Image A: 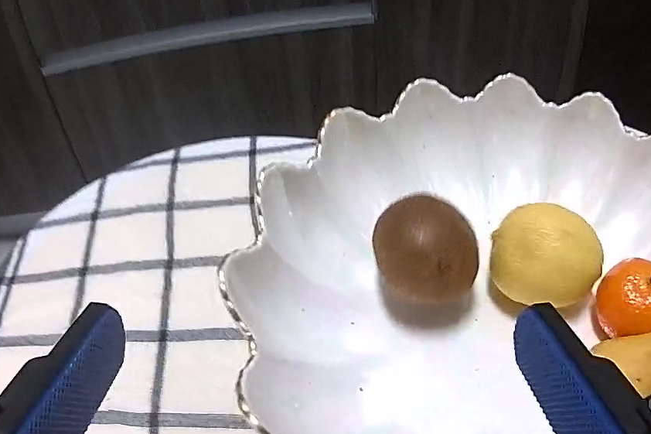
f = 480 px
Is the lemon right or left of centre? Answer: right
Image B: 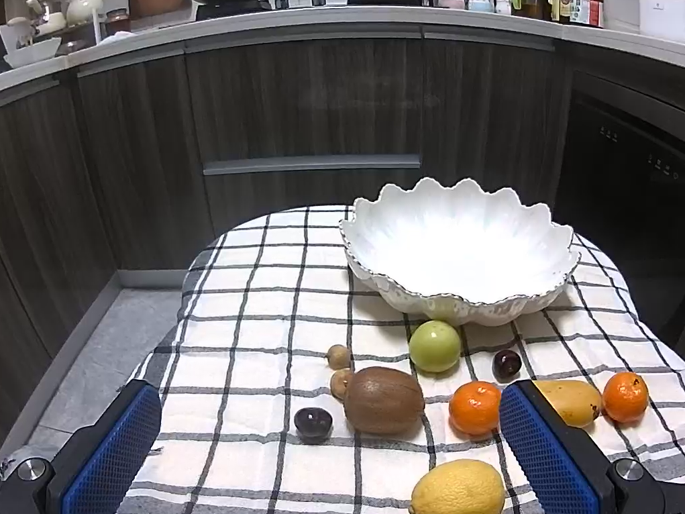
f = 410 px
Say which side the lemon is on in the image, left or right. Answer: right
